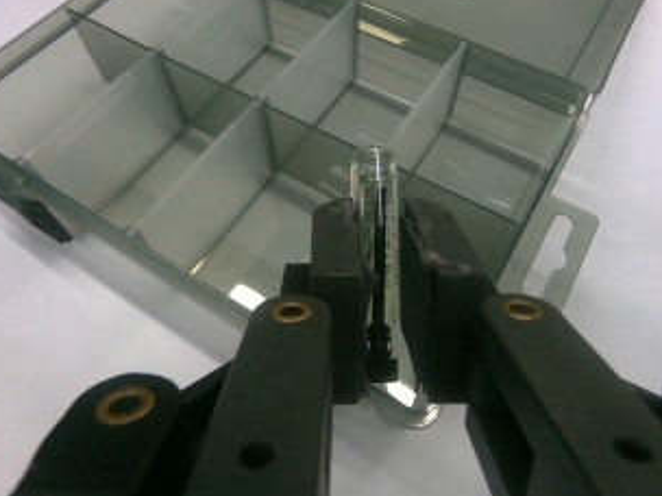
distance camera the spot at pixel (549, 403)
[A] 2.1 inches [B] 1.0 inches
A
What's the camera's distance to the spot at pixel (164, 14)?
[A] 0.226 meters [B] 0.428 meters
A
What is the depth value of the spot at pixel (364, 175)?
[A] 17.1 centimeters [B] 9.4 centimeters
B
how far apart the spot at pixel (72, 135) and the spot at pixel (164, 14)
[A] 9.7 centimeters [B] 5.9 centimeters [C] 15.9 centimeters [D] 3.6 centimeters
A
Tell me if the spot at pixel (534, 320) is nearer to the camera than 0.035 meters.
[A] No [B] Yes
A
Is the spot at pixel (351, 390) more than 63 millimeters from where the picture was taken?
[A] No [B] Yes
B
